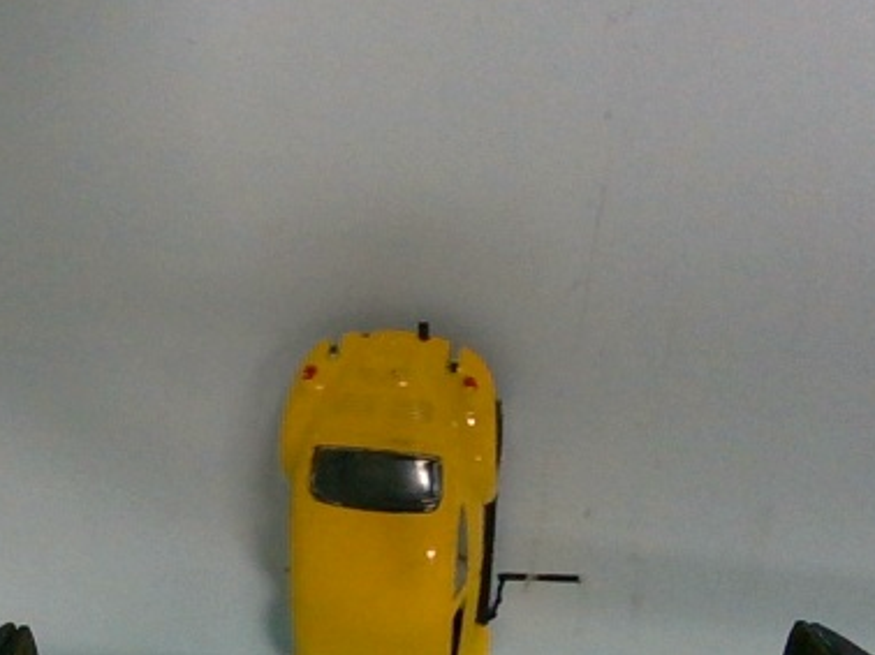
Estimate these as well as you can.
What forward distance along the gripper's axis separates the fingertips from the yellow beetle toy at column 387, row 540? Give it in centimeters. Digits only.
7.1

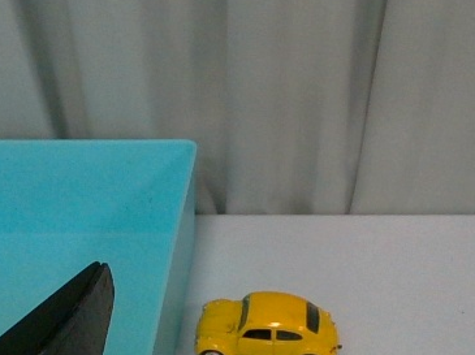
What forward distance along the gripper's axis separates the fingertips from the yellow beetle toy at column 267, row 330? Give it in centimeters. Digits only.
17.7

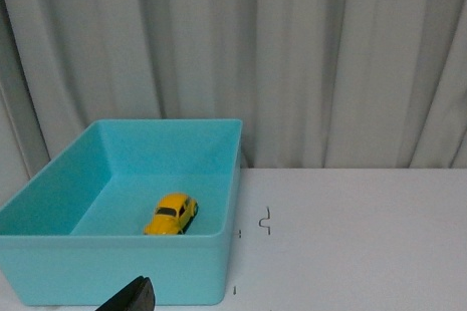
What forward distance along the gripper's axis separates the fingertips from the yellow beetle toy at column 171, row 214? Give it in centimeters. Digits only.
33.7

